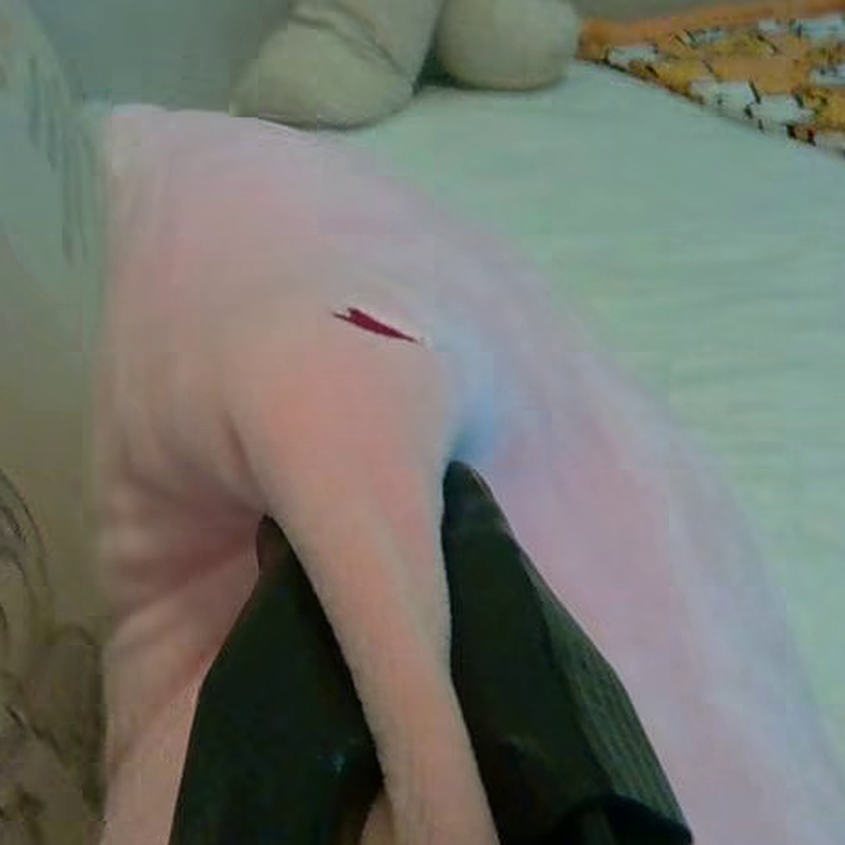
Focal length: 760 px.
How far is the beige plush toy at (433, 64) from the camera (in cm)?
101.3
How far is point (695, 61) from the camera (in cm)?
111.3
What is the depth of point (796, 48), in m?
1.129
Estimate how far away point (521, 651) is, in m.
0.062
